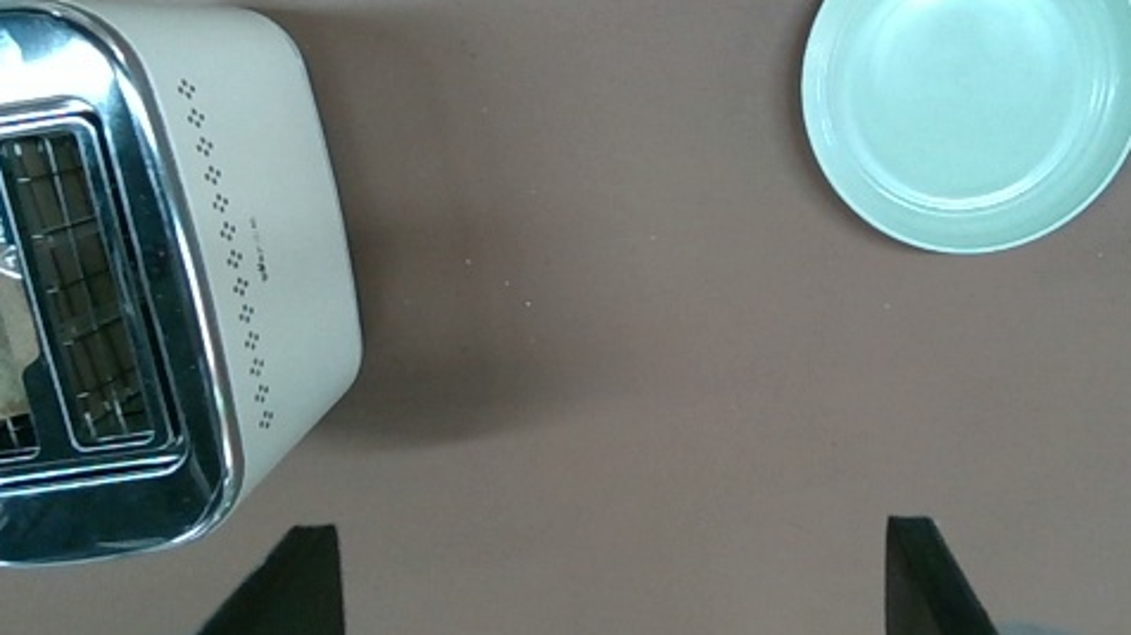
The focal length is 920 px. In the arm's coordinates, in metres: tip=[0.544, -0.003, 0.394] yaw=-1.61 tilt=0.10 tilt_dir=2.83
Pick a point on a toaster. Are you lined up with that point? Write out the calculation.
Toaster: at (124, 158)
Where the gripper would land: (678, 172)
Error right in the picture ≈ -0.224 m
Error up in the picture ≈ 0.040 m
Picture right, in the arm's axes = (cos(yaw), sin(yaw)) = (cos(-1.61), sin(-1.61)) = (-0.039, -0.999)
Picture up, in the arm's axes = (-sin(yaw), cos(yaw)) = (0.999, -0.039)
Move = error right * picture right + error up * picture up = -0.224 * (-0.039, -0.999) + 0.040 * (0.999, -0.039) = (0.049, 0.222) m
Goal = tip + move = (0.544, -0.003) + (0.049, 0.222) = (0.593, 0.219) m
Distance to move = sqrt(0.049^2 + 0.222^2) = 0.227 m
Lined up (within 0.02 m)? 0.227 >= 0.02, so no
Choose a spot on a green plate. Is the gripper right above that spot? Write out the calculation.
Green plate: at (980, 63)
Where the gripper would land: (678, 172)
Error right in the picture ≈ 0.180 m
Error up in the picture ≈ 0.062 m
Picture right, in the arm's axes = (cos(yaw), sin(yaw)) = (cos(-1.61), sin(-1.61)) = (-0.039, -0.999)
Picture up, in the arm's axes = (-sin(yaw), cos(yaw)) = (0.999, -0.039)
Move = error right * picture right + error up * picture up = 0.180 * (-0.039, -0.999) + 0.062 * (0.999, -0.039) = (0.055, -0.182) m
Goal = tip + move = (0.544, -0.003) + (0.055, -0.182) = (0.599, -0.185) m
Distance to move = sqrt(0.055^2 + (-0.182)^2) = 0.190 m
Lined up (within 0.02 m)? 0.190 >= 0.02, so no
